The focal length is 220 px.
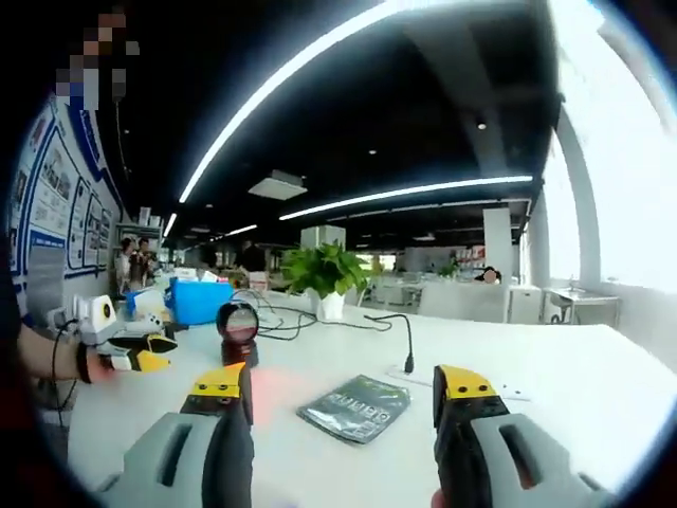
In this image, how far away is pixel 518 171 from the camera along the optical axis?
284.3cm

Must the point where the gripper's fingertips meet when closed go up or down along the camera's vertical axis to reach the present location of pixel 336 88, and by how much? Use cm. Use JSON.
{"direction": "up", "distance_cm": 187.7}

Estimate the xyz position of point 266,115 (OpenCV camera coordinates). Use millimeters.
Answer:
(-1067, -1811, 2212)

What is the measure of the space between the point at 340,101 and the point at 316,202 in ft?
9.691

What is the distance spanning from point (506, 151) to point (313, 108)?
2765 millimetres

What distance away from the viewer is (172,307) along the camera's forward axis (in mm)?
558

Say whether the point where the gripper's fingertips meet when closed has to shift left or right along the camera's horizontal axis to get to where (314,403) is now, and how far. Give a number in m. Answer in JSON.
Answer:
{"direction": "left", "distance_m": 0.067}

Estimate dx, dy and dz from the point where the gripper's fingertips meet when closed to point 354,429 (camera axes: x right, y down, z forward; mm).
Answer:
(-7, 159, 101)

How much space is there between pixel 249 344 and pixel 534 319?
9.523ft

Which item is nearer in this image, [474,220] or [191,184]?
[191,184]

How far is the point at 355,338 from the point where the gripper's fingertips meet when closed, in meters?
0.550

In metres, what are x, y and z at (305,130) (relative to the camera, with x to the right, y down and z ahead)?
(-0.624, -1.750, 2.592)

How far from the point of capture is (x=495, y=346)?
0.504 metres

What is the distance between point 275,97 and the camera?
1.917 m

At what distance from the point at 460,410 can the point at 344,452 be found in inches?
8.27

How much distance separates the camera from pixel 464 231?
16.072 ft

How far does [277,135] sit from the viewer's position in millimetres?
2667

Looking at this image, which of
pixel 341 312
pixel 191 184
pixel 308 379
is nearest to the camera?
pixel 308 379

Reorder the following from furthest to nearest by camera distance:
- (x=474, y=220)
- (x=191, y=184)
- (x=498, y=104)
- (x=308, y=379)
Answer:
(x=474, y=220)
(x=191, y=184)
(x=498, y=104)
(x=308, y=379)

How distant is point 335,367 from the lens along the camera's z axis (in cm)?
43.7

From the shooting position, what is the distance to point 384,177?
3818 mm

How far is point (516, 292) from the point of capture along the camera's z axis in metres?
2.235

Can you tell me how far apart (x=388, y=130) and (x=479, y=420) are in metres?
3.087

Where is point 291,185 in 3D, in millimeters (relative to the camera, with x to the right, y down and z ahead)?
(-1126, -1413, 3918)

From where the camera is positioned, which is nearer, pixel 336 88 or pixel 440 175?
pixel 336 88

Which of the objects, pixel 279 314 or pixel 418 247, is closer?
pixel 279 314

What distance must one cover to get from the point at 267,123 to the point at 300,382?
3016 millimetres
